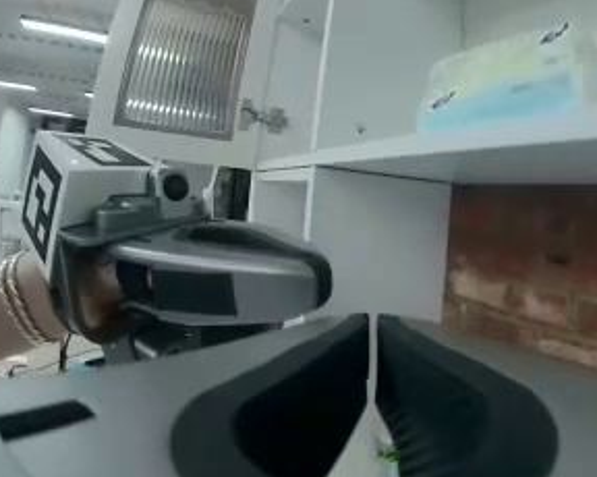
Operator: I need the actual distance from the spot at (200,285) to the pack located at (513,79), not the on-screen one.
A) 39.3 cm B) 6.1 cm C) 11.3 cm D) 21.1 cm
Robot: D
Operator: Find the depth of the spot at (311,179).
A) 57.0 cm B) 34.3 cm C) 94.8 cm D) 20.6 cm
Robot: B
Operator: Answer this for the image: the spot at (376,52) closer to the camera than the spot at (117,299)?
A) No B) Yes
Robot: A
